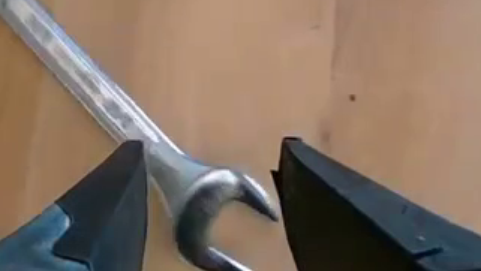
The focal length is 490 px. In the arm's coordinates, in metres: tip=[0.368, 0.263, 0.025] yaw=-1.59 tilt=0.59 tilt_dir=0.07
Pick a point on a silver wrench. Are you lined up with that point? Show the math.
Silver wrench: at (75, 89)
Going straight down, the gripper lands at: (213, 167)
Gap right in the picture ≈ -0.040 m
Gap up in the picture ≈ 0.022 m
Picture right, in the arm's axes = (cos(yaw), sin(yaw)) = (cos(-1.59), sin(-1.59)) = (-0.019, -1.000)
Picture up, in the arm's axes = (-sin(yaw), cos(yaw)) = (1.000, -0.019)
Move = gap right · picture right + gap up · picture up = -0.040 · (-0.019, -1.000) + 0.022 · (1.000, -0.019) = (0.023, 0.040) m
Target = tip + move = (0.368, 0.263) + (0.023, 0.040) = (0.391, 0.303) m
Length of the move = √(0.023² + 0.040²) = 0.046 m
Lined up (within 0.02 m)? 0.046 ≥ 0.02, so no
